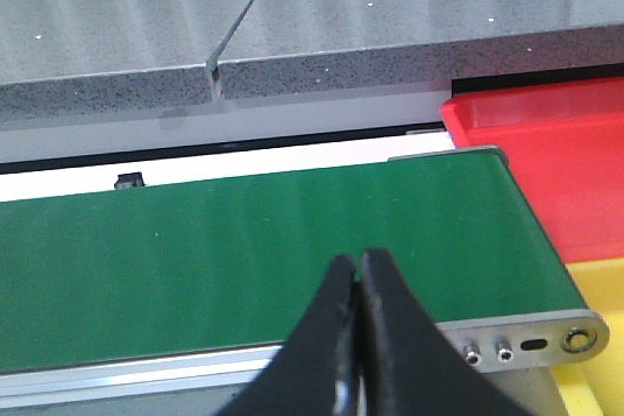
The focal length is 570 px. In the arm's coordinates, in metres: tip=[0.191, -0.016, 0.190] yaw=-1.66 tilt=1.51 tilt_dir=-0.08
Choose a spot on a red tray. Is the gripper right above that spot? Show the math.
Red tray: at (614, 167)
Spot straight below the gripper: below the picture
Error right in the picture ≈ 0.197 m
Error up in the picture ≈ 0.337 m
Picture right, in the arm's axes = (cos(yaw), sin(yaw)) = (cos(-1.66), sin(-1.66)) = (-0.089, -0.996)
Picture up, in the arm's axes = (-sin(yaw), cos(yaw)) = (0.996, -0.089)
Move = error right × picture right + error up × picture up = 0.197 × (-0.089, -0.996) + 0.337 × (0.996, -0.089) = (0.318, -0.226) m
New position = tip + move = (0.191, -0.016) + (0.318, -0.226) = (0.509, -0.242) m
Length of the move = √(0.318² + (-0.226)²) = 0.390 m
Lined up (within 0.02 m)? 0.390 ≥ 0.02, so no
